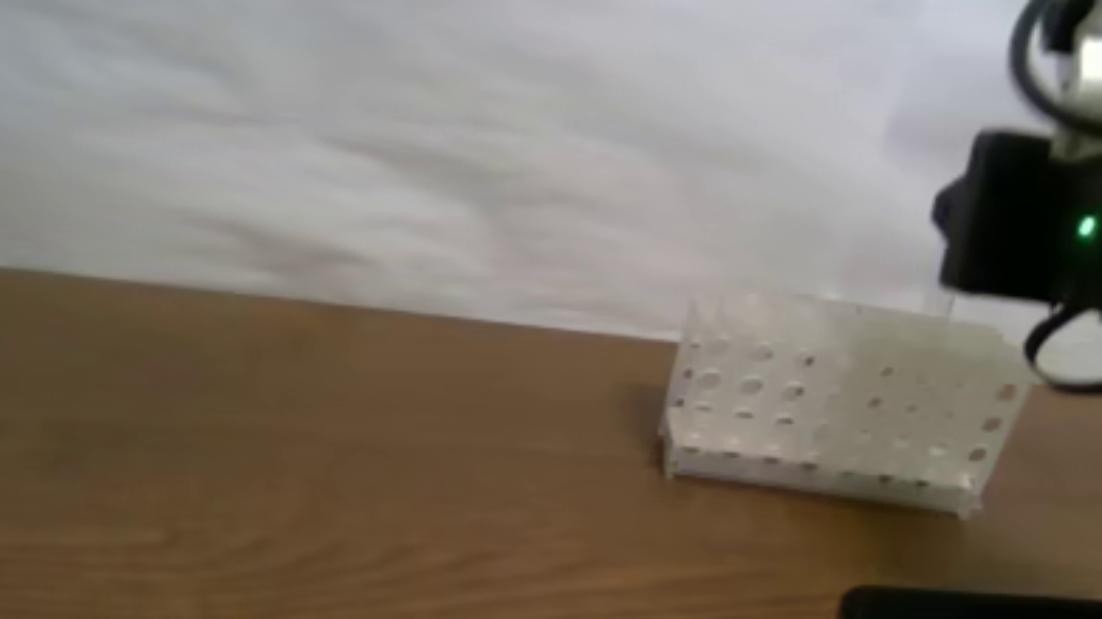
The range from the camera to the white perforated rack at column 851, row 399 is 48.9 cm.
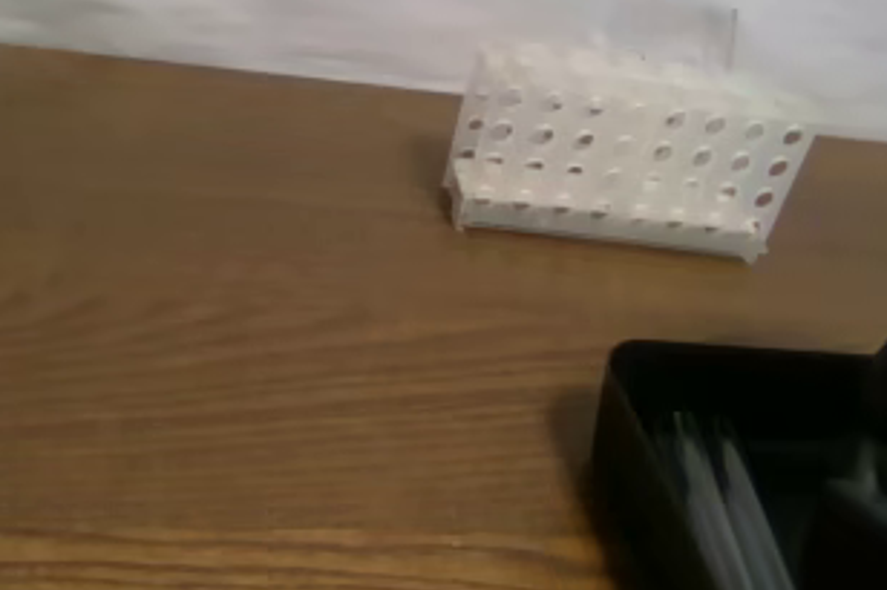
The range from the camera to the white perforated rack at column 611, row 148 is 49.0 cm.
